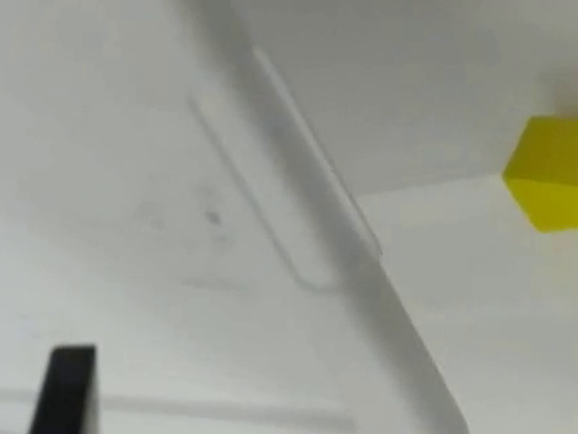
Query: Guess how far the point at (x=238, y=40) is from the lens. Measure in meters.
Result: 0.229
Query: Estimate the camera's range to the point at (x=549, y=331). Measure in meters.
Result: 0.393
Query: How do the point at (x=454, y=164) and the point at (x=64, y=245) compare, which is closer to the camera?
Result: point at (x=64, y=245)
Query: depth from camera for the point at (x=199, y=335)
Measure in meters.
Result: 0.309
Query: From the camera's point of view, is the point at (x=569, y=275) or the point at (x=28, y=182) farther away?
Result: point at (x=569, y=275)
Query: Tell me how far it is between the point at (x=549, y=331) and the point at (x=238, y=40). Measure in meters.
Result: 0.216
Query: Measure how far the point at (x=199, y=335) and the point at (x=28, y=182) are from each other. Measure in meters.
Result: 0.073
